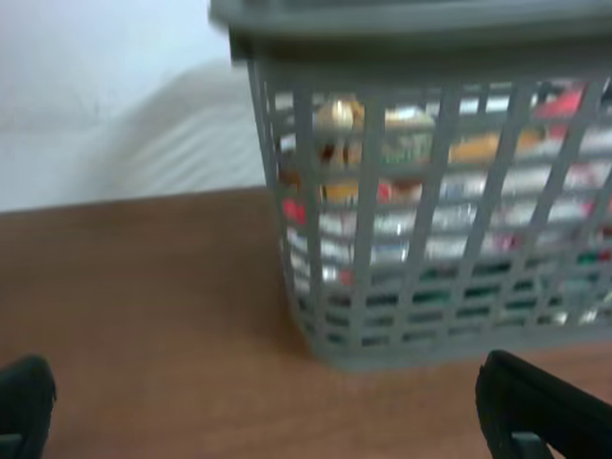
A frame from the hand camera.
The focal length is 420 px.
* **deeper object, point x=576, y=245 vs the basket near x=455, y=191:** point x=576, y=245
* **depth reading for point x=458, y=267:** 27.4 cm
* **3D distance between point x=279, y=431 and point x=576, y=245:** 24.0 cm
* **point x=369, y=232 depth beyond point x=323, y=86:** 5.8 cm
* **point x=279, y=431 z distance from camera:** 30.6 cm
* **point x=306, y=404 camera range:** 32.5 cm
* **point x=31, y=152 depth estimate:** 53.8 cm
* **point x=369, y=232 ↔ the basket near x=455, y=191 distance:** 5.2 cm
